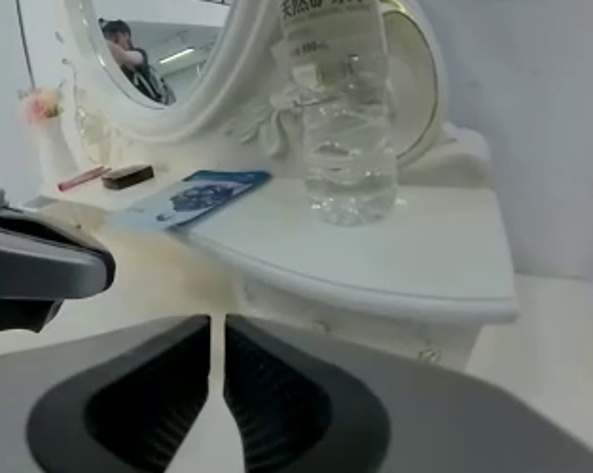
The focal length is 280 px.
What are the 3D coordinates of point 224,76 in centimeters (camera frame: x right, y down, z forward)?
(-6.7, -16.1, 25.2)

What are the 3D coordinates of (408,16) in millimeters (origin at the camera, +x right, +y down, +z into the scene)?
(88, -148, 167)

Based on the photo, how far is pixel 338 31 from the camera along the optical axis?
0.436 ft

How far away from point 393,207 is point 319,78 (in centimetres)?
10.3

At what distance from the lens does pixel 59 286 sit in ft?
0.40

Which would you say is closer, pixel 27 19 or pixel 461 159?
pixel 461 159

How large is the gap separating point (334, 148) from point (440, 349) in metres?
0.13

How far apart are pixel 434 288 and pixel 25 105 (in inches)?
31.18

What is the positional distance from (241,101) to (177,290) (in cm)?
22.0

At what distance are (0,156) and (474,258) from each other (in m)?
1.41

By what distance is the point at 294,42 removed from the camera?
14.5 centimetres

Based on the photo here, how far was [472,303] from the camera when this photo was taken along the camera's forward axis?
124mm

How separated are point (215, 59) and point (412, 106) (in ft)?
0.64

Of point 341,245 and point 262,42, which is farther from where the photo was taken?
point 262,42

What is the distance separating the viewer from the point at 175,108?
31.1 cm

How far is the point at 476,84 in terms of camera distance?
0.21 metres

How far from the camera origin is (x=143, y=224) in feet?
0.73

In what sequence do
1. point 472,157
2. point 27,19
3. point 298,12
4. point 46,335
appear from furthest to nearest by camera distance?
point 27,19, point 46,335, point 472,157, point 298,12

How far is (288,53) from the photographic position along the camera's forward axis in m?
0.16

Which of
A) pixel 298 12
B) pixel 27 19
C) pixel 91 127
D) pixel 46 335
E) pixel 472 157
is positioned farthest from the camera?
pixel 27 19

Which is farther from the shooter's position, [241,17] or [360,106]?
[241,17]

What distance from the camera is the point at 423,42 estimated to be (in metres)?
0.17

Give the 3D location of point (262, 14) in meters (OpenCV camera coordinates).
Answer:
(-0.020, -0.192, 0.203)
